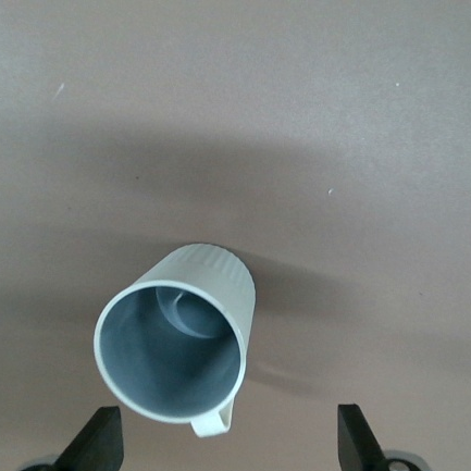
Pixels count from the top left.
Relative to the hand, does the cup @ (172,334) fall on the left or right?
left
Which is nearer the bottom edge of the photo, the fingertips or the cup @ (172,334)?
the fingertips
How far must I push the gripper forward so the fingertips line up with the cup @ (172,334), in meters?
roughly 0.141 m
